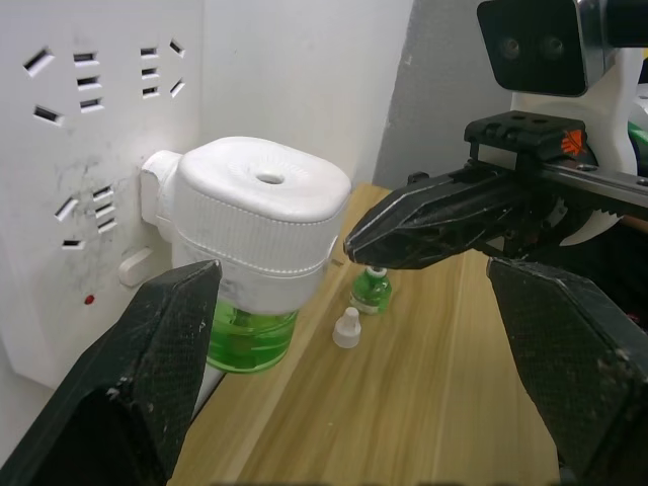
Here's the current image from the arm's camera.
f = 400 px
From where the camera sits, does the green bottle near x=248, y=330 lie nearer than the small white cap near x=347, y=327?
yes
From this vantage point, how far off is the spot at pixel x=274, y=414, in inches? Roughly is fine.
~13 in
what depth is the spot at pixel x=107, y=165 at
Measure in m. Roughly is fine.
~0.14 m
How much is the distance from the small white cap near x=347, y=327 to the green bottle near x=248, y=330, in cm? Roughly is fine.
~23 cm
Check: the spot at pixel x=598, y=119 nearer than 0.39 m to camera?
yes
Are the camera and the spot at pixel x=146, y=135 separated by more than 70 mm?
yes
